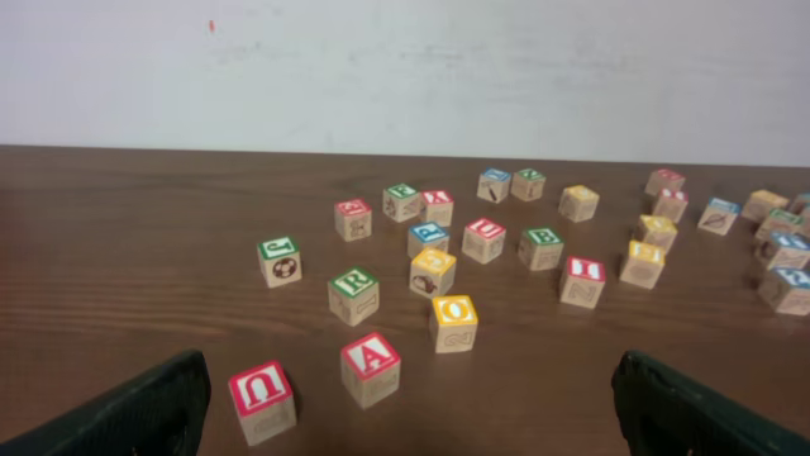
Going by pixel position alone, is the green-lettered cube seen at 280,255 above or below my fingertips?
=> In the photo, the green-lettered cube seen at 280,255 is above the fingertips.
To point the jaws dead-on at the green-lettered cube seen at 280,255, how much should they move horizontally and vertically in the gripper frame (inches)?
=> To line the gripper up with the green-lettered cube seen at 280,255 in its own frame, it should move 4.3 inches left and 4.0 inches down.
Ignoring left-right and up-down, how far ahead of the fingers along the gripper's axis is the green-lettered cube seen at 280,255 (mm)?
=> 232 millimetres or so.
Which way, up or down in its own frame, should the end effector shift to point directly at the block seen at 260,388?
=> In the gripper's frame, the vertical direction toward the block seen at 260,388 is down.
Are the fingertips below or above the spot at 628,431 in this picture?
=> The fingertips appear above the spot at 628,431 in the picture.
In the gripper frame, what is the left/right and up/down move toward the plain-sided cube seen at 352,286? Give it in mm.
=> To line the gripper up with the plain-sided cube seen at 352,286 in its own frame, it should move 43 millimetres left and 111 millimetres down.
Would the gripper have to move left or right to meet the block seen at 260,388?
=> Should be left.
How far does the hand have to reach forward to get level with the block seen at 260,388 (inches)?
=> 4.1 inches from the fingertips.
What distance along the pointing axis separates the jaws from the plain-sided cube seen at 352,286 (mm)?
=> Looks like 199 millimetres.
